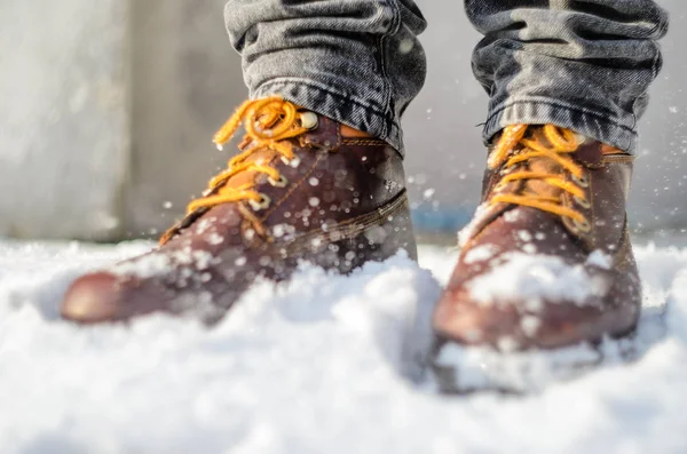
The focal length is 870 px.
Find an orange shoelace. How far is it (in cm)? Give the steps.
Position in the image: (258, 137)
Endpoints: (163, 243), (289, 102)
Span in the image = √((289 − 163)² + (243 − 102)²) = 189 px
True span ≈ 14.4 cm
Depth = focal length × true span ÷ span in the image = 870 × 14.4 ÷ 189 = 66.3 cm
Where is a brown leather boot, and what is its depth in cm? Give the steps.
Position in the image: (265, 221)
Endpoints: (65, 317), (395, 152)
Span in the image = √((395 − 65)² + (317 − 152)²) = 369 px
True span ≈ 27.2 cm
Depth = focal length × true span ÷ span in the image = 870 × 27.2 ÷ 369 = 64.1 cm
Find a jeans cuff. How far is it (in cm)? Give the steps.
Position in the image: (563, 120)
Endpoints: (490, 111), (636, 130)
Span in the image = √((636 − 490)² + (130 − 111)²) = 147 px
True span ≈ 11.2 cm
Depth = focal length × true span ÷ span in the image = 870 × 11.2 ÷ 147 = 66.3 cm
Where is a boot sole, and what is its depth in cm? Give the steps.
Position in the image: (521, 366)
Endpoints: (429, 375), (638, 352)
Span in the image = √((638 − 429)² + (375 − 352)²) = 210 px
True span ≈ 12.5 cm
Depth = focal length × true span ÷ span in the image = 870 × 12.5 ÷ 210 = 51.8 cm
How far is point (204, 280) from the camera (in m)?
0.588
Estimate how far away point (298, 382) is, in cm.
50.3
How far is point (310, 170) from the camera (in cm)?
65.6
